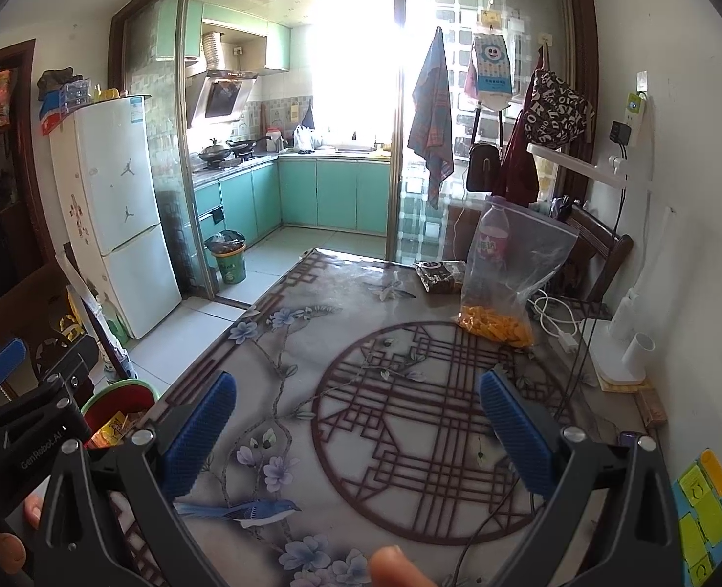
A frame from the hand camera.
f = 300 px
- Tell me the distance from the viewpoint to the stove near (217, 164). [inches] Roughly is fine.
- 88 in
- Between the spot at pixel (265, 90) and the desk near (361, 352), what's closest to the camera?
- The desk near (361, 352)
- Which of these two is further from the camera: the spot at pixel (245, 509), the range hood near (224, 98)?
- The range hood near (224, 98)
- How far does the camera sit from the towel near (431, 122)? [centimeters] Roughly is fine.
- 93 cm
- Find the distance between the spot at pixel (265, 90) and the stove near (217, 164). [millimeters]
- 1392 mm
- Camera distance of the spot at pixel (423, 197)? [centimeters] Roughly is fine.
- 119 cm
